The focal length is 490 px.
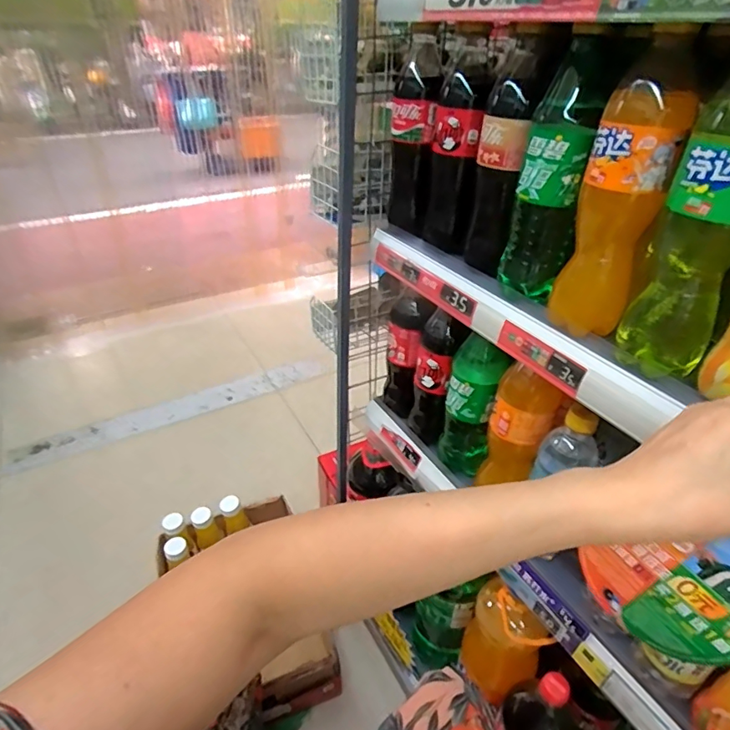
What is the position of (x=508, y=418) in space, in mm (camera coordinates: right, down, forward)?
(168, 62, 576)

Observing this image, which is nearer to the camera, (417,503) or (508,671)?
(417,503)

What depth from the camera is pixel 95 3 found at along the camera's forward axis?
1.28 meters

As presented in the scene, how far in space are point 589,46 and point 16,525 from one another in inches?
59.18

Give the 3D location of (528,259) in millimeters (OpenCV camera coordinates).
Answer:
(160, -104, 483)

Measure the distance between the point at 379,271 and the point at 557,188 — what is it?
0.36 meters

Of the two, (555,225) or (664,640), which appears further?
(555,225)

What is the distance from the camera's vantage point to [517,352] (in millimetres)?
488

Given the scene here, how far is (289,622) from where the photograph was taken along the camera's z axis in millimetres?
269

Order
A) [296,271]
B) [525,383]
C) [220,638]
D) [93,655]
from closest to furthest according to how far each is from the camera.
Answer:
1. [93,655]
2. [220,638]
3. [525,383]
4. [296,271]

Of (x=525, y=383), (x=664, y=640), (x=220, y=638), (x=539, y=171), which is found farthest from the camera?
(x=525, y=383)

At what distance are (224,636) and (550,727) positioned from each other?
0.53 meters

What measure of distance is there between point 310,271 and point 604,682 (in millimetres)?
2055

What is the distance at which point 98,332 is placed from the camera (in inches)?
72.57

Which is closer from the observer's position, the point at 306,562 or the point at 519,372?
the point at 306,562

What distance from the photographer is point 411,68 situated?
55.9 cm

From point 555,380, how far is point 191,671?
0.37 m

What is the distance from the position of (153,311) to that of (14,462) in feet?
2.34

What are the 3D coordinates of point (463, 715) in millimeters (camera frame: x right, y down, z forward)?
(105, 376, 528)

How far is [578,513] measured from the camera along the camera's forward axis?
25.5 centimetres

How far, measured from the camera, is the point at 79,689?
20.6 cm

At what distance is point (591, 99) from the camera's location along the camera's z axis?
0.41m

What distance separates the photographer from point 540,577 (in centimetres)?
58.2
